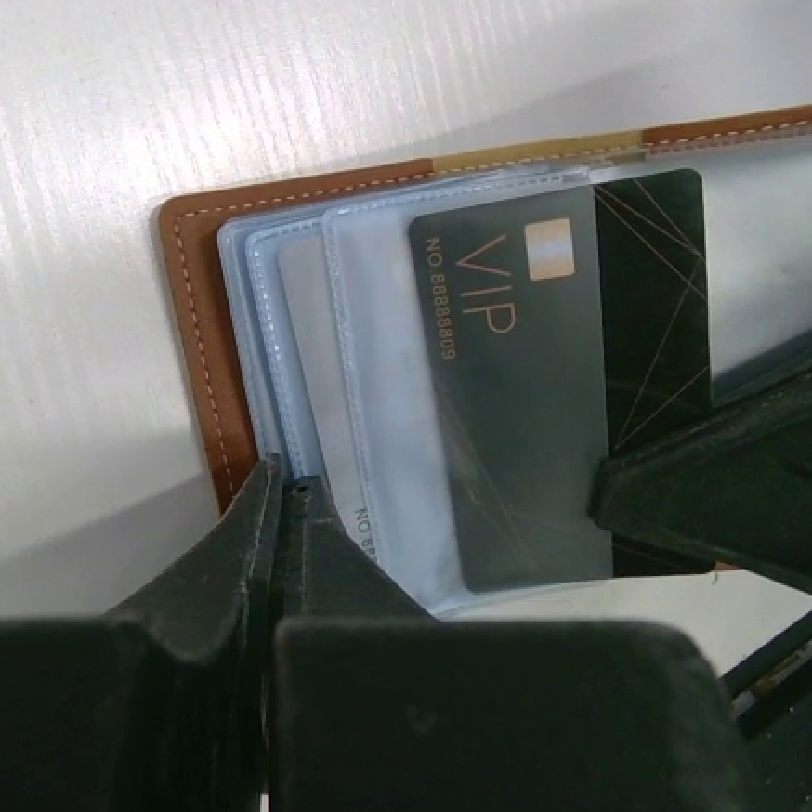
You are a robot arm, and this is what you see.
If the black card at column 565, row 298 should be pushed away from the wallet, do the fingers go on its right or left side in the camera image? right
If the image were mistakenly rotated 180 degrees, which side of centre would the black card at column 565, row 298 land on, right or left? left
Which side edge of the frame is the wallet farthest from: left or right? left
